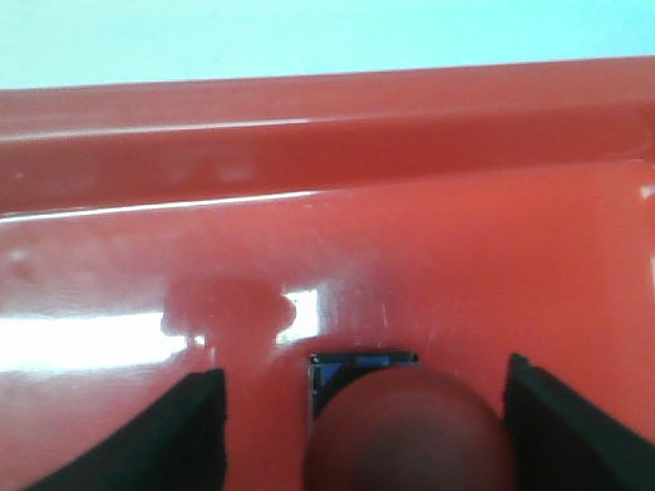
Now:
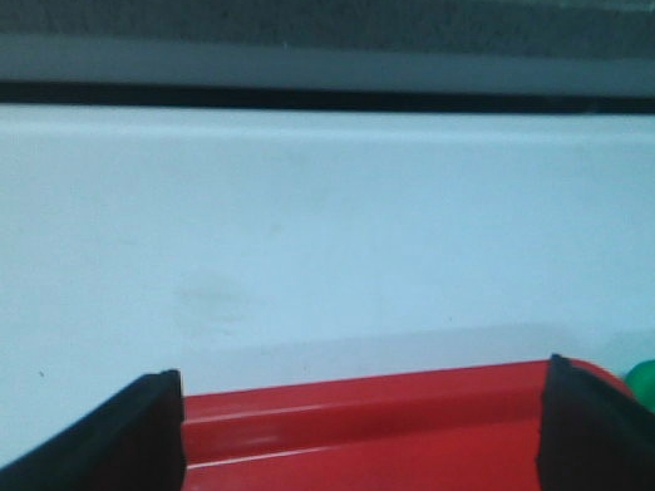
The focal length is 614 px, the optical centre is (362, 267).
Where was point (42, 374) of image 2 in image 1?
out of view
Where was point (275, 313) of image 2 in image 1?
out of view
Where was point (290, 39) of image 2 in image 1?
out of view
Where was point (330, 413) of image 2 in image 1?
[249, 138]
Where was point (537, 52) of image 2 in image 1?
out of view
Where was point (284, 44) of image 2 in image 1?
out of view
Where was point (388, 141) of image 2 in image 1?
out of view
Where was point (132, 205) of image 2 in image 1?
out of view
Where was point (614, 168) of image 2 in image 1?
out of view
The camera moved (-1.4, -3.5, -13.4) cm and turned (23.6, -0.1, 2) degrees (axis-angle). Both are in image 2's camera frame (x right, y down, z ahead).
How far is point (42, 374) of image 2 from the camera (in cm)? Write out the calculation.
Match in image 1: out of view, so can't triangulate
Depth by eye: about 30.5 cm
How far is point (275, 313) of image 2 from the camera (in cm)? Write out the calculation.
Match in image 1: out of view, so can't triangulate
Depth by eye: about 34.1 cm
